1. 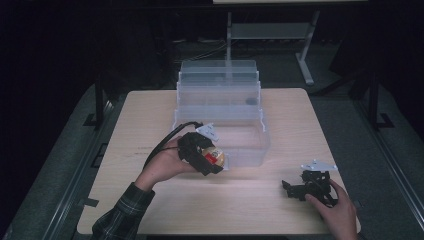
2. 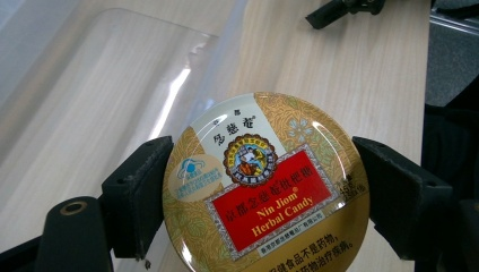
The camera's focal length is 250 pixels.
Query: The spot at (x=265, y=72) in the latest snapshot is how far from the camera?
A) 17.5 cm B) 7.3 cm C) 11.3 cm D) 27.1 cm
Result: D
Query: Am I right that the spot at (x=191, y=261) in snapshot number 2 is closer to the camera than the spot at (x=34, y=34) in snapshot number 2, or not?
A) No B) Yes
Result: B
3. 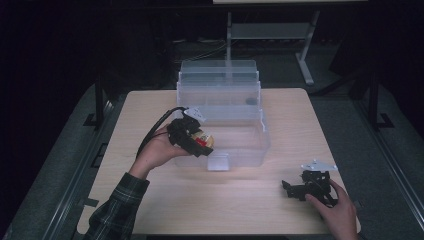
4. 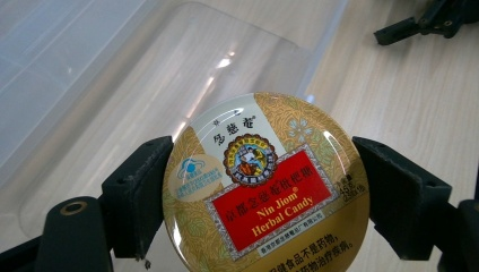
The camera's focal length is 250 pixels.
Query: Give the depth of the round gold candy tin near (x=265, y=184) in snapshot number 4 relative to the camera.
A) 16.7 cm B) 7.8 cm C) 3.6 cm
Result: B
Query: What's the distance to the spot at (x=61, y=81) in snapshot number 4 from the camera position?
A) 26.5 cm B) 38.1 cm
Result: A
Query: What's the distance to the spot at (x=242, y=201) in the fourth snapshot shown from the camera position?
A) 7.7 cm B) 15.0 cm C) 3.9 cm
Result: A
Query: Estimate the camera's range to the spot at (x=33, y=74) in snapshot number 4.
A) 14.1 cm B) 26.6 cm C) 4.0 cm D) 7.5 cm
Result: B
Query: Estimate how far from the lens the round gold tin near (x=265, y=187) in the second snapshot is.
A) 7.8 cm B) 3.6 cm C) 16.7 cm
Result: A
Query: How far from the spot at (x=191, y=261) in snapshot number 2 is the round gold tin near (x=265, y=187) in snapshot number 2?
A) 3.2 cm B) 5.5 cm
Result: A
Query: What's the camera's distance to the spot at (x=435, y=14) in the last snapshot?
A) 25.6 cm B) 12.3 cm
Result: A
